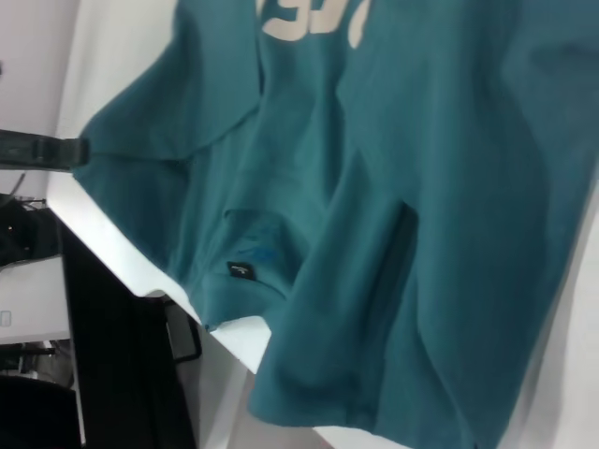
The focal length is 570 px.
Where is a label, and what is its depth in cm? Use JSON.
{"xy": [241, 269], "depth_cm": 35.3}
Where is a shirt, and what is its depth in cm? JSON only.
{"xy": [449, 234], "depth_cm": 21.6}
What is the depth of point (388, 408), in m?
0.257
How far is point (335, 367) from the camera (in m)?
0.272
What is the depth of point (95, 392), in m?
0.731
